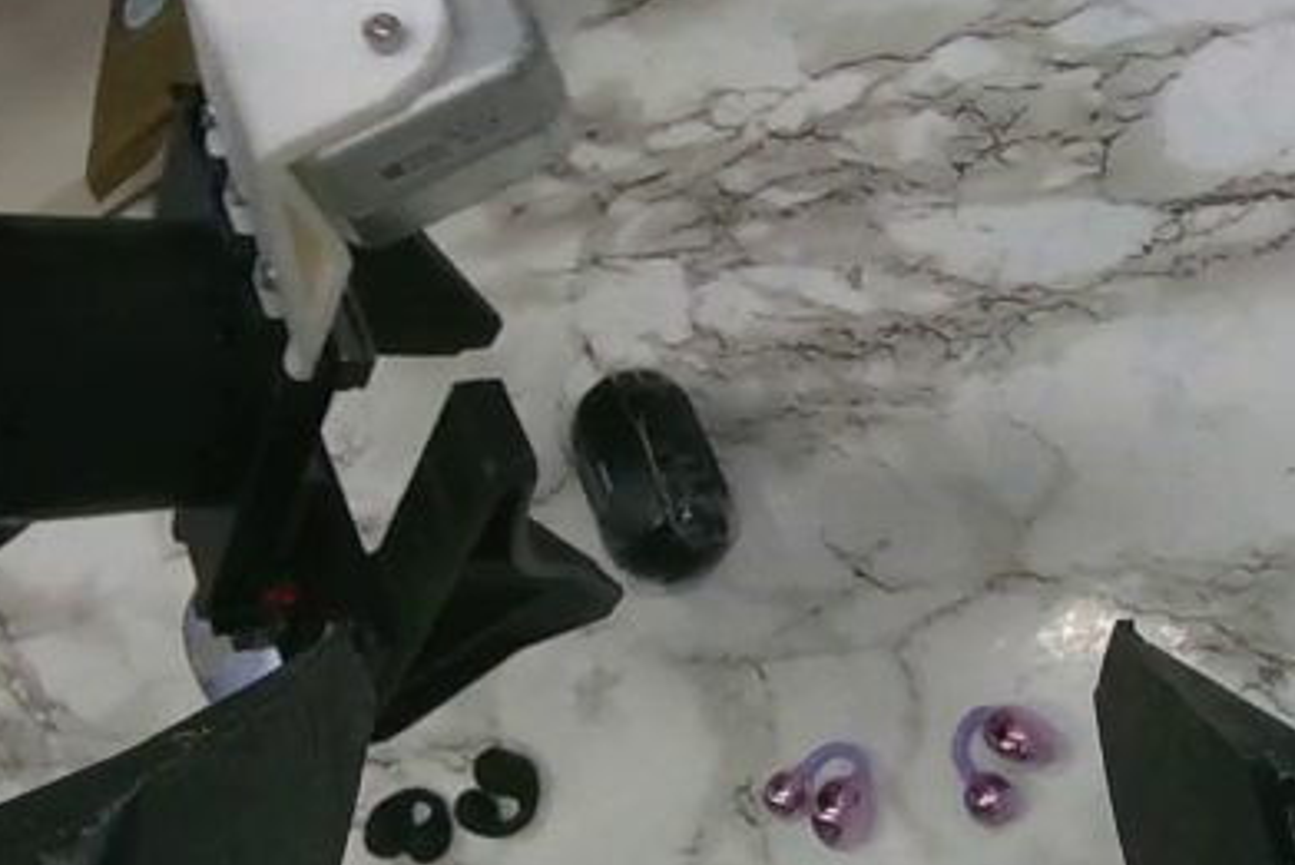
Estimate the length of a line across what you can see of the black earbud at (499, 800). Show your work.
Actual size ≈ 2.7 cm
Edge pixels: (481, 838), (521, 758)
Size in the image = sqrt((521 - 481)^2 + (838 - 758)^2) = 89 px
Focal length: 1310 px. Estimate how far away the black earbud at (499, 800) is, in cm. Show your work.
Depth = focal length * actual size / size in the image = 1310 * 2.7 / 89 = 39.7 cm
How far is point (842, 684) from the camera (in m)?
0.347
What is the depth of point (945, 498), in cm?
34.8
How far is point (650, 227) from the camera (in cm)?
41.4
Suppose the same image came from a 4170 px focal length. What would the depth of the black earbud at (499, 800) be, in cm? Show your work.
Depth = focal length * actual size / size in the image = 4170 * 2.7 / 89 = 126.5 cm
